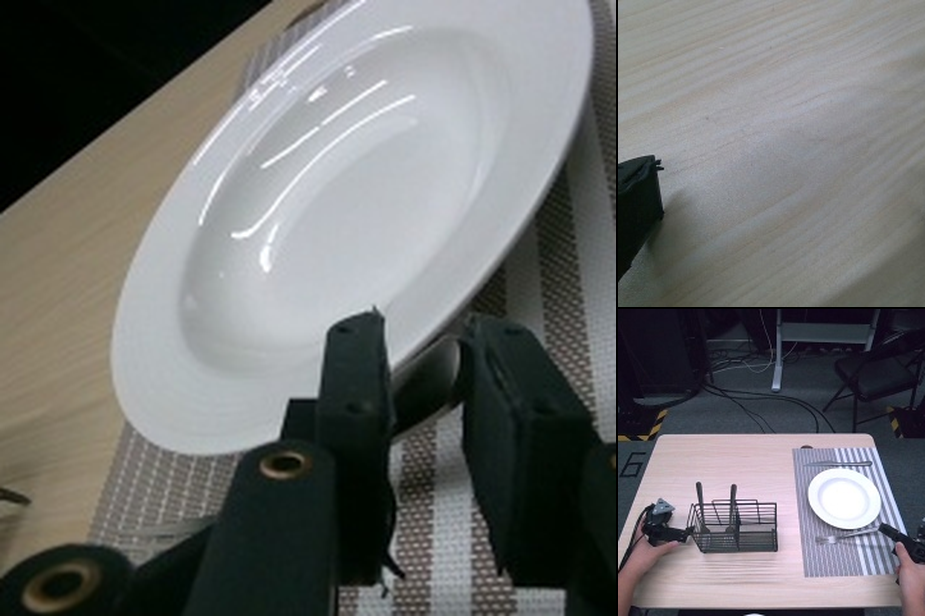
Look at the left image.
(1) Is the spot at pixel (x=13, y=215) further back in the scene than the plate at pixel (x=366, y=194)? Return a boolean.
Solution: true
(2) Is the spot at pixel (x=591, y=287) further back in the scene than the spot at pixel (x=238, y=229)? Return a boolean.
Solution: false
(3) Is the spot at pixel (x=284, y=13) further back in the scene than the spot at pixel (x=224, y=267)? Return a boolean.
Solution: true
(4) What is the true 3D distance from the plate at pixel (x=366, y=194) to the spot at pixel (x=224, y=267), in centimeters?
Solution: 7.1 centimeters
(5) Estimate the distance between the camera and the spot at pixel (x=198, y=334). [centimeters]
Solution: 25.1 centimeters
(6) i need the depth for the spot at pixel (x=346, y=256)
[centimeters]
Solution: 24.2 centimeters
